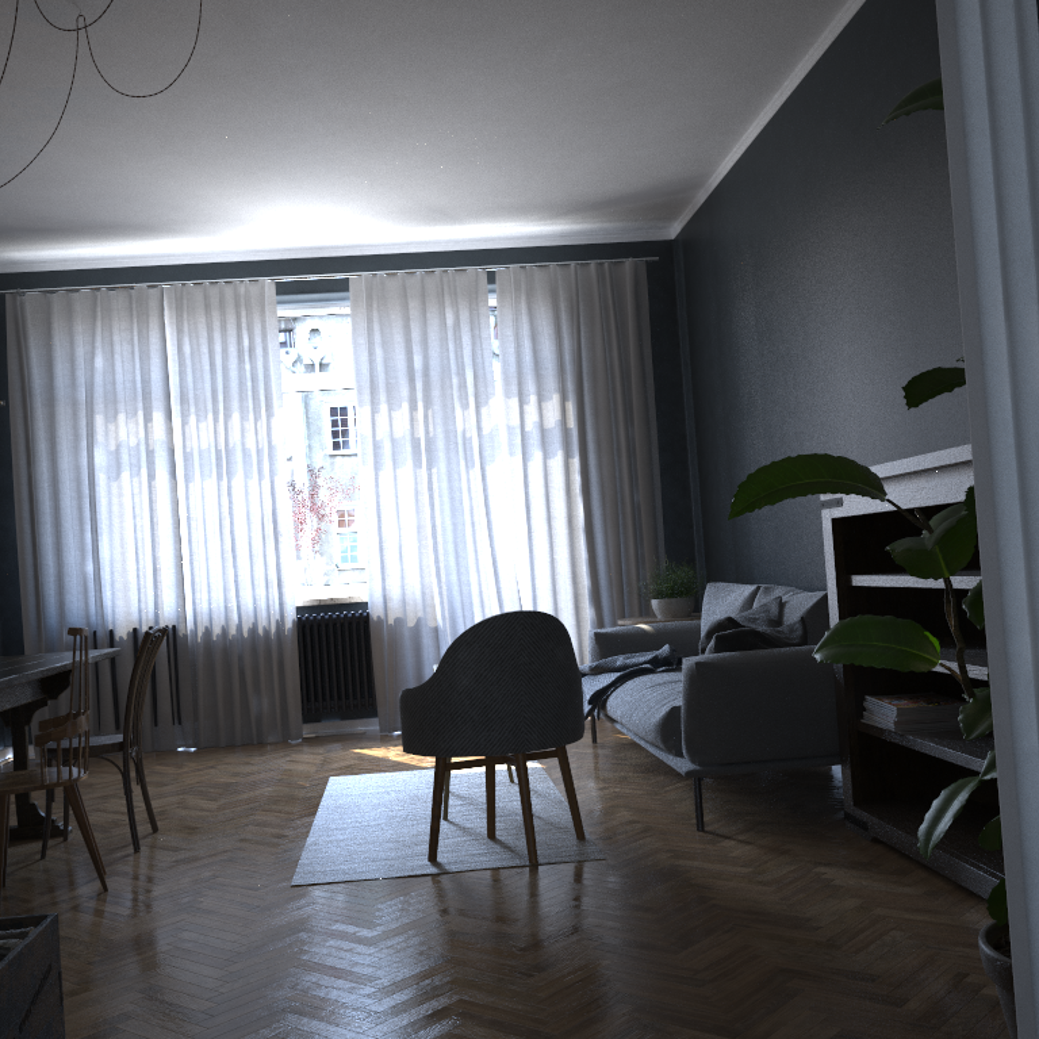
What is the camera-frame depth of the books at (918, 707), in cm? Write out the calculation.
Opposite edges: (864, 706), (962, 704)
Actual size across the line of sight: about 30.6 cm
Apparent size = sqrt((962 - 864)^2 + (706 - 704)^2) = 98 px
Focal length: about 1200 px
Depth = focal length * actual size / apparent size = 1200 * 30.6 / 98 = 374.7 cm
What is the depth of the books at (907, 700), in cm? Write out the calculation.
Opposite edges: (864, 701), (961, 699)
Actual size across the line of sight: about 30.2 cm
Apparent size = sqrt((961 - 864)^2 + (701 - 699)^2) = 97 px
Depth = focal length * actual size / apparent size = 1200 * 30.2 / 97 = 373.6 cm
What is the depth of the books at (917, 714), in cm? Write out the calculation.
Opposite edges: (864, 715), (957, 714)
Actual size across the line of sight: about 29.1 cm
Apparent size = sqrt((957 - 864)^2 + (715 - 714)^2) = 93 px
Depth = focal length * actual size / apparent size = 1200 * 29.1 / 93 = 375.5 cm
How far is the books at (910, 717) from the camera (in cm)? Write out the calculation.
Opposite edges: (864, 716), (956, 720)
Actual size across the line of sight: about 28.8 cm
Apparent size = sqrt((956 - 864)^2 + (720 - 716)^2) = 92 px
Depth = focal length * actual size / apparent size = 1200 * 28.8 / 92 = 375.7 cm
